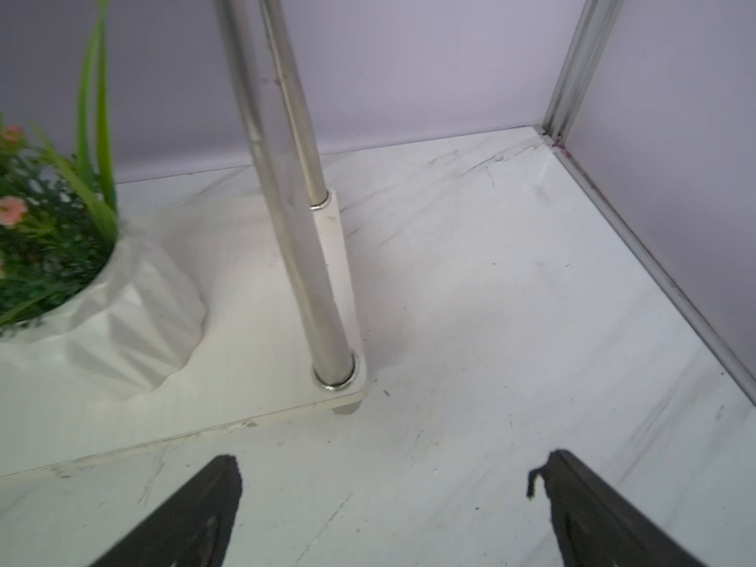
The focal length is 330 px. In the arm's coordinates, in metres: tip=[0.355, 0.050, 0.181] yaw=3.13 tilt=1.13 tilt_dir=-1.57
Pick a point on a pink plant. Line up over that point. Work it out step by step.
Pink plant: pixel (8, 211)
Going straight down, the gripper lands at: (396, 523)
Error right in the picture: about -0.141 m
Error up in the picture: about 0.074 m
Picture right, in the arm's axes = (cos(yaw), sin(yaw)) = (cos(3.13), sin(3.13)) = (-1.000, 0.012)
Picture up, in the arm's axes = (-sin(yaw), cos(yaw)) = (-0.012, -1.000)
Move = error right * picture right + error up * picture up = -0.141 * (-1.000, 0.012) + 0.074 * (-0.012, -1.000) = (0.140, -0.076) m
Goal = tip + move = (0.355, 0.050) + (0.140, -0.076) = (0.495, -0.026) m
Length of the move = sqrt(0.140^2 + (-0.076)^2) = 0.159 m
Lined up before moving (within 0.02 m)? 0.159 >= 0.02, so no
